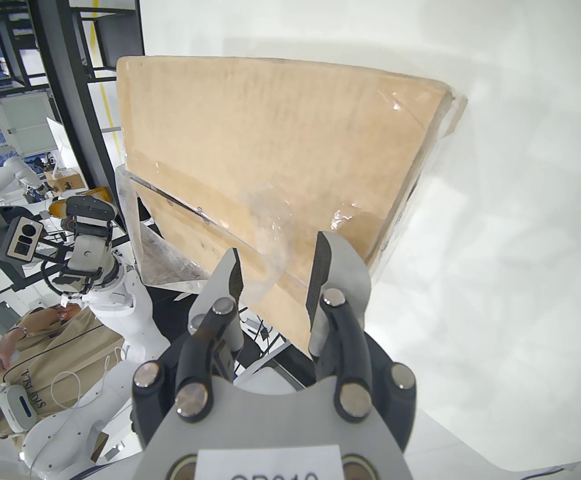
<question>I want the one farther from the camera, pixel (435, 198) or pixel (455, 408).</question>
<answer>Farther: pixel (455, 408)</answer>
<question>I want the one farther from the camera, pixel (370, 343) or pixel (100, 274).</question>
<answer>Farther: pixel (100, 274)</answer>
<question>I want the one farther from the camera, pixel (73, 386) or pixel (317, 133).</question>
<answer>Farther: pixel (73, 386)</answer>
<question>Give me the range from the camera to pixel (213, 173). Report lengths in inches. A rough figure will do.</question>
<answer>Approximately 7 inches.</answer>
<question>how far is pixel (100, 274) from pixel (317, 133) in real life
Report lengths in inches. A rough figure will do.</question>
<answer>I get 15 inches.</answer>
